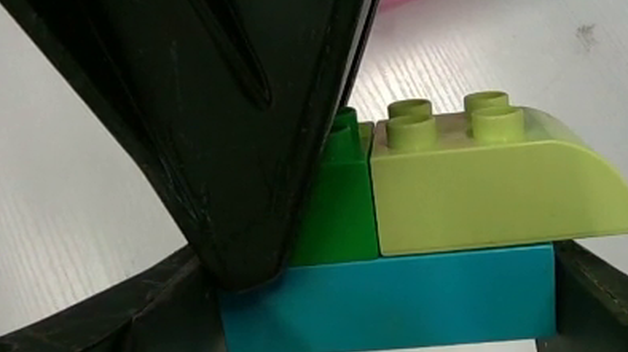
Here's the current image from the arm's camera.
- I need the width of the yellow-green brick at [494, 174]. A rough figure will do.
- 3 cm.
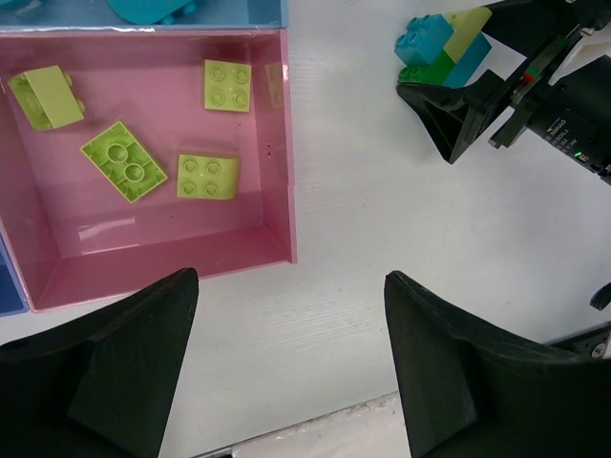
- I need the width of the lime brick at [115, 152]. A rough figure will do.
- 3 cm.
